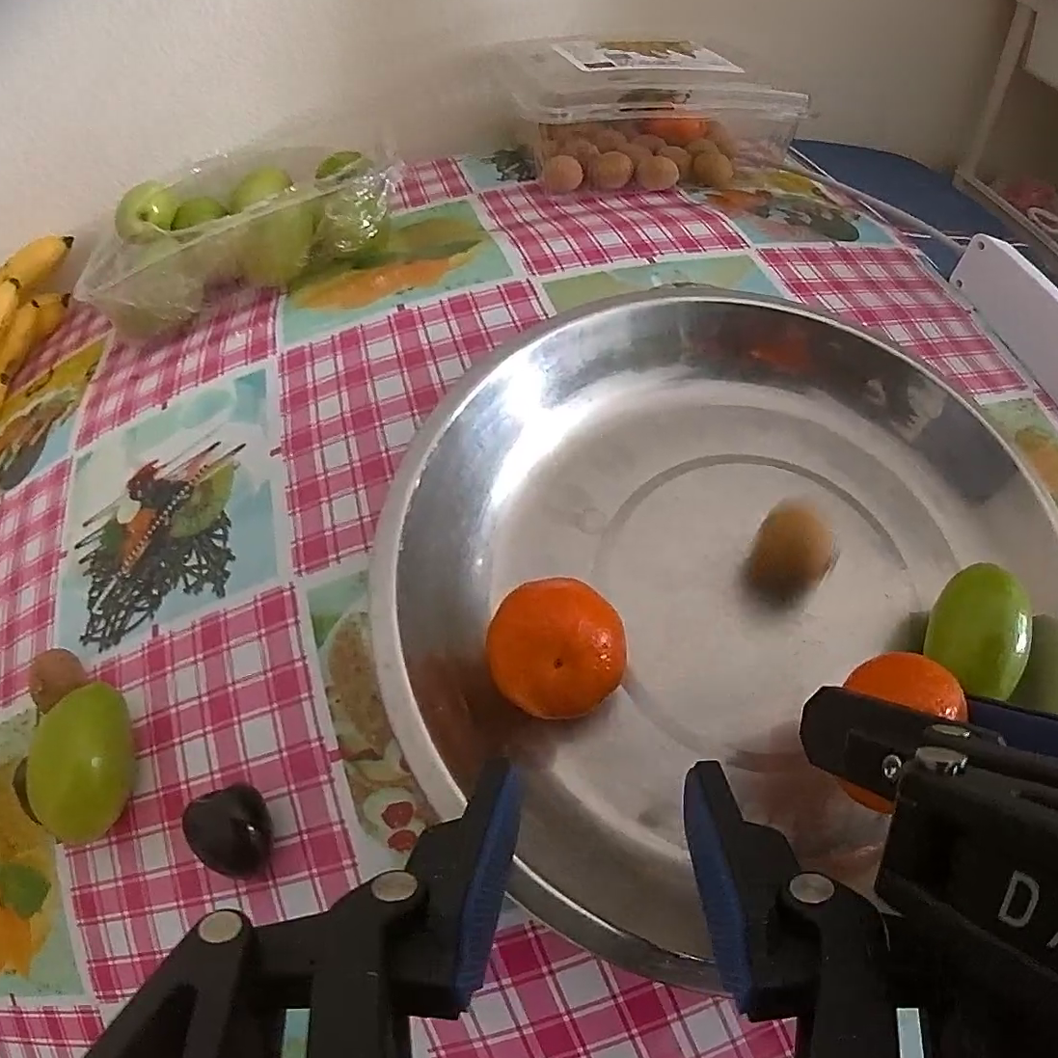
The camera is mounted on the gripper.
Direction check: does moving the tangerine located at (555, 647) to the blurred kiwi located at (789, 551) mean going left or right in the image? Right
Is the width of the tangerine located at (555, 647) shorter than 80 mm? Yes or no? Yes
